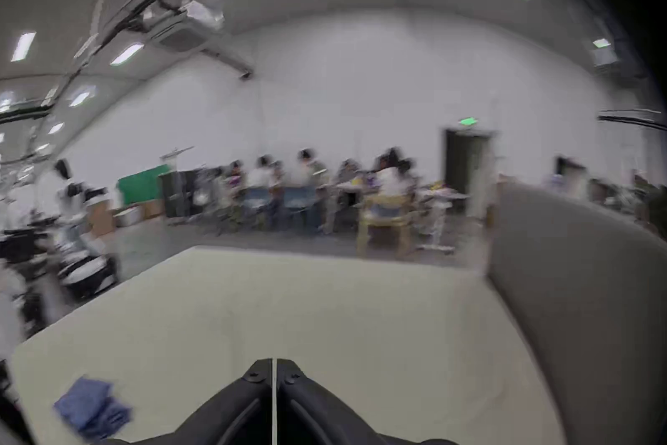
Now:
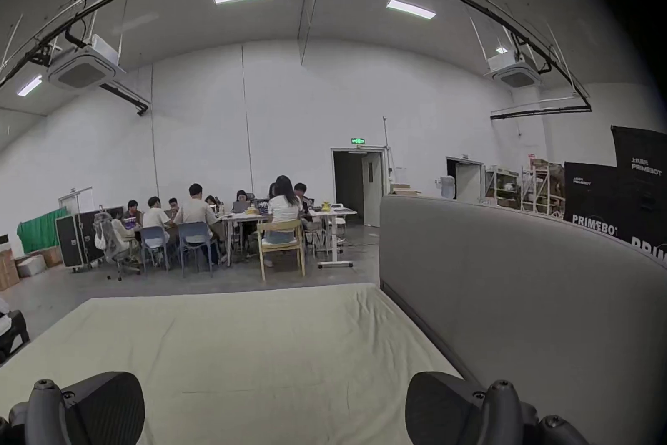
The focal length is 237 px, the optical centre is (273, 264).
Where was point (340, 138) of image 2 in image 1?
[447, 117]
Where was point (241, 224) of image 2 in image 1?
[345, 194]
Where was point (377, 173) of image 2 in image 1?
[482, 160]
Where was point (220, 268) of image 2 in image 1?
[318, 236]
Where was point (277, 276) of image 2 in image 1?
[376, 251]
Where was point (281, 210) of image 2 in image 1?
[389, 183]
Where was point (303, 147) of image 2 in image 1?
[411, 122]
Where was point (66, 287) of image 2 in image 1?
[163, 238]
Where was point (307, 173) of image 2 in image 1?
[414, 150]
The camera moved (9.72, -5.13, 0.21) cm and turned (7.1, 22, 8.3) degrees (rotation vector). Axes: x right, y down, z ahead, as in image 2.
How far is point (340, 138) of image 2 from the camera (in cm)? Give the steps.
Same point in image 1: (447, 117)
Lens distortion: too large to triangulate
Depth by eye ≈ 545.1 cm
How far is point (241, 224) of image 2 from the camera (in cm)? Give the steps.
Same point in image 1: (345, 194)
Lens distortion: small
Corrected for the turn = (345, 194) rotated by (-7.1, -22, -8.3) degrees = (243, 224)
Parallax in x = 243 - 241 = 2 px, too small to triangulate
Depth by eye ≈ 431.9 cm
